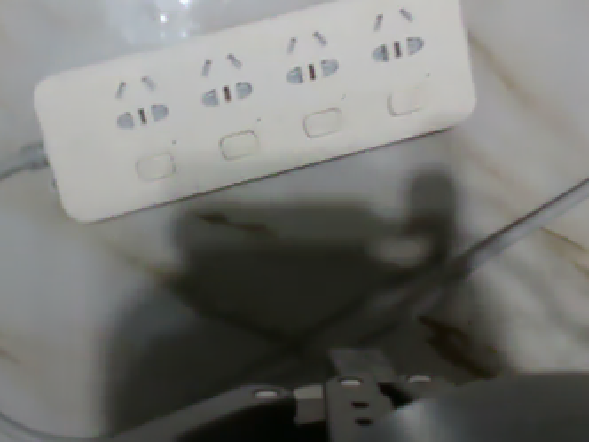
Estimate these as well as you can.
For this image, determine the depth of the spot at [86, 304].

42.1 cm

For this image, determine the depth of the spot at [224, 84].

38.2 cm

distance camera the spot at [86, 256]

41.6 cm

